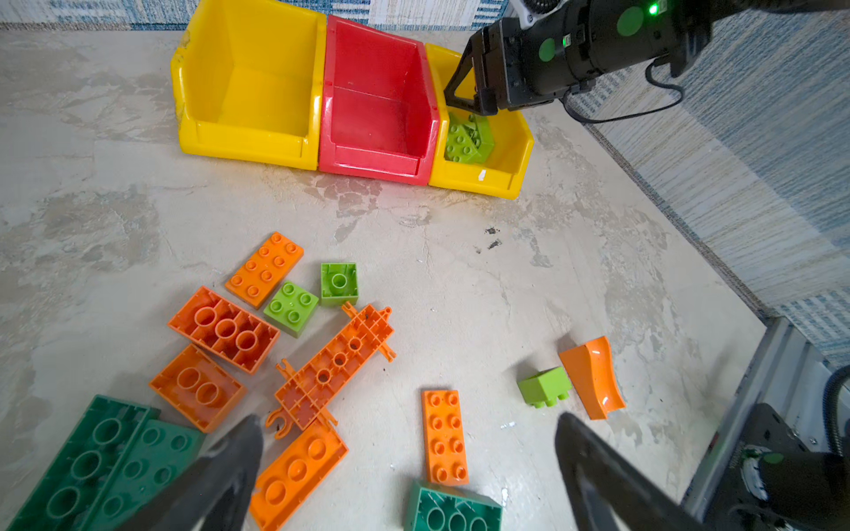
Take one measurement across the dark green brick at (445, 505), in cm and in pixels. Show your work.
Actual size ~ 6.6 cm
Opposite edges: (408, 505), (500, 505)
Size in pixels = 500 - 408 = 92 px
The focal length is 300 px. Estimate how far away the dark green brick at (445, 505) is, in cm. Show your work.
Depth = focal length * actual size / size in pixels = 300 * 6.6 / 92 = 21.5 cm
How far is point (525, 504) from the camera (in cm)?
24.4
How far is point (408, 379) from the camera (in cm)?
26.3
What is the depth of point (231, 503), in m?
0.080
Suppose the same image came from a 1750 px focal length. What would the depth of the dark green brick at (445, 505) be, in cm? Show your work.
Depth = focal length * actual size / size in pixels = 1750 * 6.6 / 92 = 125.5 cm
